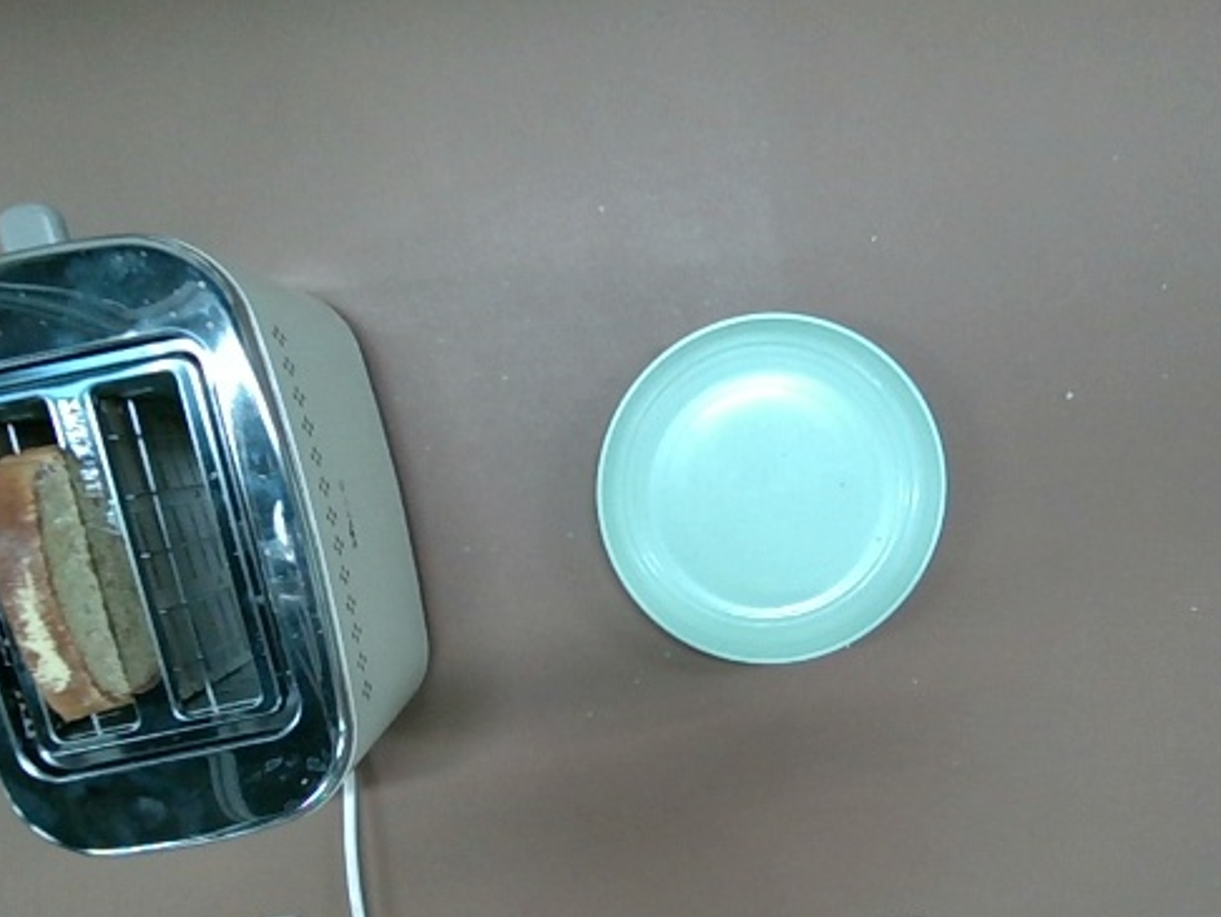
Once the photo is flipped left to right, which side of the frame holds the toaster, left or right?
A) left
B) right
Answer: B) right
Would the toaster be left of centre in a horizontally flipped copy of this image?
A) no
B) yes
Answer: A) no
